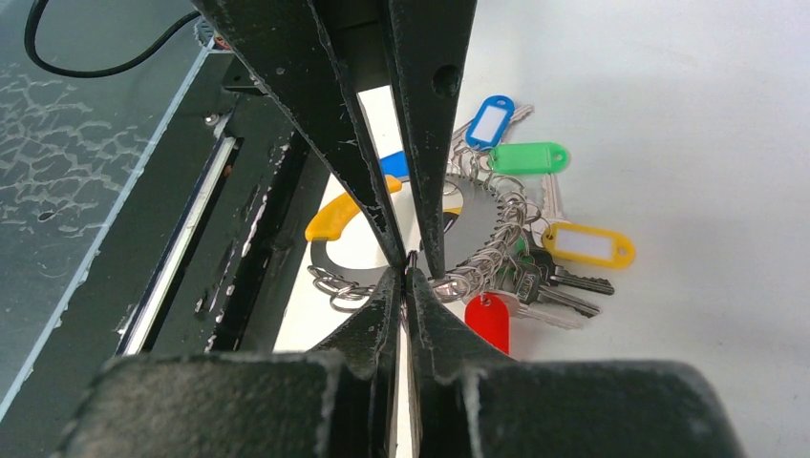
Q: What's the physical length of the yellow tag at pixel x=591, y=245? No need to be exact.
A: 2 inches.
Q: Could you tell me whether the yellow tag at pixel x=591, y=245 would fit into a gap 0.4 inches wide? Answer yes or no.
A: No.
Q: the depth at the red tag at pixel x=484, y=312? No need to be exact.
A: 8 inches.
